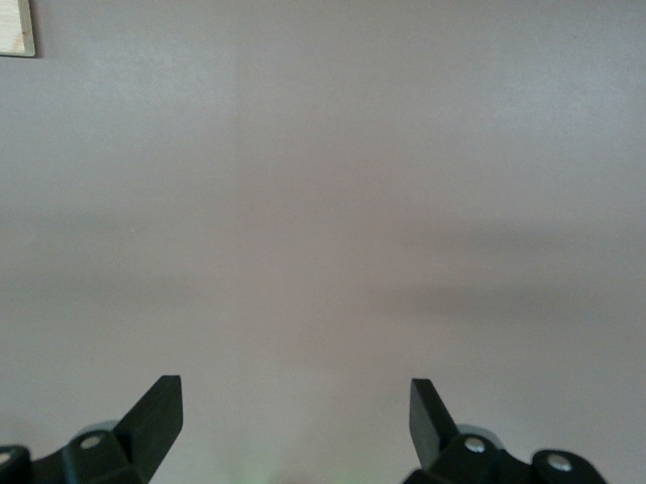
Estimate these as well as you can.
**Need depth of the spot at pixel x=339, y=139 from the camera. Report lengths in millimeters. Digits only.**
471

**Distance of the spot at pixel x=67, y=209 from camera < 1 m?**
yes

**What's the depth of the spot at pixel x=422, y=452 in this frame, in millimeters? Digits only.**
128

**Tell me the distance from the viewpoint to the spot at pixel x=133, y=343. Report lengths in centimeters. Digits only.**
55.4

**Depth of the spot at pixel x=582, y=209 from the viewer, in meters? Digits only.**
0.487

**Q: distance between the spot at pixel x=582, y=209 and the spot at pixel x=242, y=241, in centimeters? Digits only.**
43.4

